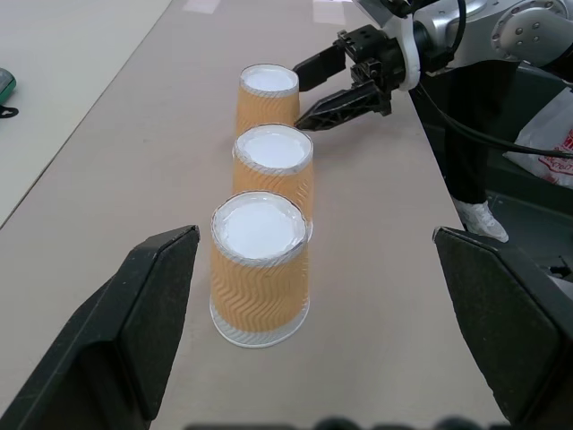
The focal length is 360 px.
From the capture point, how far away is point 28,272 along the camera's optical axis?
9.86 inches

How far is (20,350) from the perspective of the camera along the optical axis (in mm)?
214

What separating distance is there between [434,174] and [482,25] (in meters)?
0.136

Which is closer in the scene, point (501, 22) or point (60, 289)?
point (60, 289)

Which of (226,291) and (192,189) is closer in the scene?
(226,291)

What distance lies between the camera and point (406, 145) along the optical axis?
0.382 meters

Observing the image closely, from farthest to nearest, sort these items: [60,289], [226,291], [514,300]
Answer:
[60,289] → [226,291] → [514,300]

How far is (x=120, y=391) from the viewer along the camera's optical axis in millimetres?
63

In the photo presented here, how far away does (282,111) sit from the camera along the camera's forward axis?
30.1cm

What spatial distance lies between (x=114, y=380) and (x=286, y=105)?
0.269 metres

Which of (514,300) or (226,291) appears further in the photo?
(226,291)

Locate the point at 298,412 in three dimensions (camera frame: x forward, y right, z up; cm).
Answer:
(20.0, 0.7, -11.2)

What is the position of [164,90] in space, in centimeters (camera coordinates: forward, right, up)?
(43.0, -14.9, 15.5)

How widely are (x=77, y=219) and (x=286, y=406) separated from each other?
0.218 m

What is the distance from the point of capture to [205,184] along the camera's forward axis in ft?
1.052

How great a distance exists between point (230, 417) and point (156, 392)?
14.7cm

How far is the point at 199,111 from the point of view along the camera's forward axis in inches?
15.88

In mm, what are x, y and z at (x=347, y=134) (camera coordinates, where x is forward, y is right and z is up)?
(388, 68, 90)

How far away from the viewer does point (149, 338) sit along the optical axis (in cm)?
6.9

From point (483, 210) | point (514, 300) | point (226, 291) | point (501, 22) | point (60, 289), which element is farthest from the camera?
point (483, 210)

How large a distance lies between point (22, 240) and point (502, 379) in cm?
31.7

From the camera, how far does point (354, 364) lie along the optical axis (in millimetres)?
220

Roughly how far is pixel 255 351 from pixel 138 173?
0.663 ft
